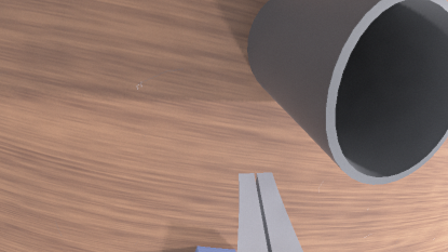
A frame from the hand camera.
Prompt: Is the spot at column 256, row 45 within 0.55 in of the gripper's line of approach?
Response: No.

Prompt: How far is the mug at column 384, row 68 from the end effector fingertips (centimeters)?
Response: 9.0 cm.

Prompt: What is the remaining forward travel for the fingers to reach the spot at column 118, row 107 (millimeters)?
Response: 63 mm.

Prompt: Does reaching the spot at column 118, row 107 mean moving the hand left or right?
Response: Left.

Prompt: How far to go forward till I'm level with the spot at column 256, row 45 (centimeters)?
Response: 6.1 cm.

